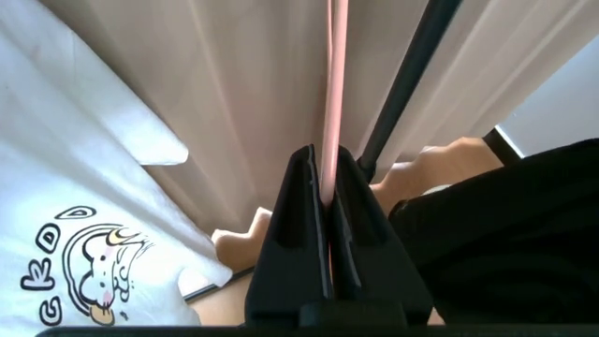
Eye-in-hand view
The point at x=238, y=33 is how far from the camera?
17 inches.

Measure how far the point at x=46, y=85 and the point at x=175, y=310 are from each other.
20 inches.

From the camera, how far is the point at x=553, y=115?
42 inches.

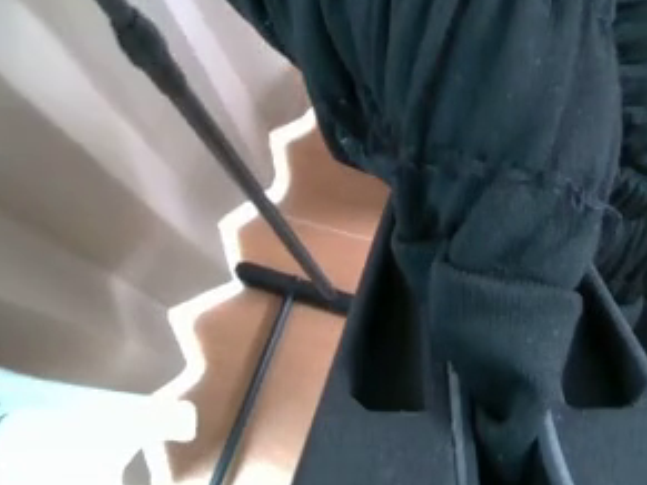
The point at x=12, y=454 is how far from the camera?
28 inches.

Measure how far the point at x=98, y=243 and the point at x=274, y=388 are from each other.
16 inches.

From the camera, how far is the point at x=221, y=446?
50 inches.

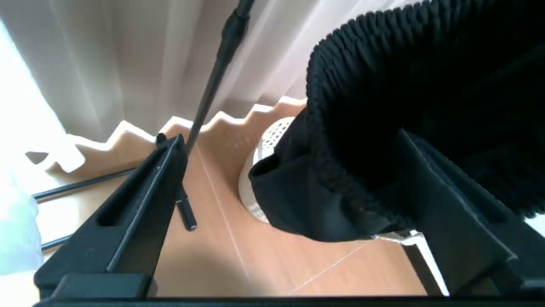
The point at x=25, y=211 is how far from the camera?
22 inches.

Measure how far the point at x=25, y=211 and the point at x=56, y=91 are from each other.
11 inches.

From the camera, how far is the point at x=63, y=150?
23 inches.

